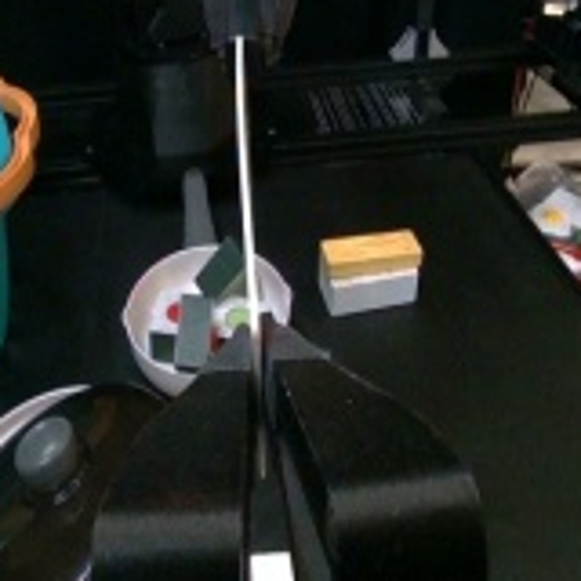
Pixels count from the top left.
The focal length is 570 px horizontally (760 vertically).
* **point-to-point distance the spot at pixel (x=506, y=455)–the spot at pixel (x=147, y=226) (mm):** 354
* **depth at the spot at pixel (x=372, y=183) (mm):** 630
* **more distant: the spot at pixel (x=579, y=38) or the spot at pixel (x=147, y=226):** spot at pixel (x=579, y=38)
* **the spot at pixel (x=27, y=237) z-depth (mm):** 542
* **lens-to-spot at pixel (x=85, y=364) distance (mm):** 432
